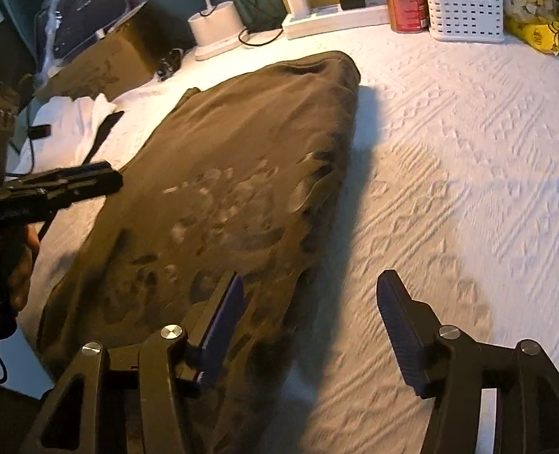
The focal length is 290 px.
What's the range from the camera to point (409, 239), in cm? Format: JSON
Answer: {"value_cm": 15.0}
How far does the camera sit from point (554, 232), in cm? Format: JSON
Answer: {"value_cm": 11.0}
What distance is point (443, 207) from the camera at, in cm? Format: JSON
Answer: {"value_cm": 15.1}
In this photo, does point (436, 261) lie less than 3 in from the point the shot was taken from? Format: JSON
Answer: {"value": false}
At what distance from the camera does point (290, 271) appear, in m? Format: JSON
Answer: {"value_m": 0.141}
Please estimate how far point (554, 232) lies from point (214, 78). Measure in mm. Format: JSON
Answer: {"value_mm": 415}
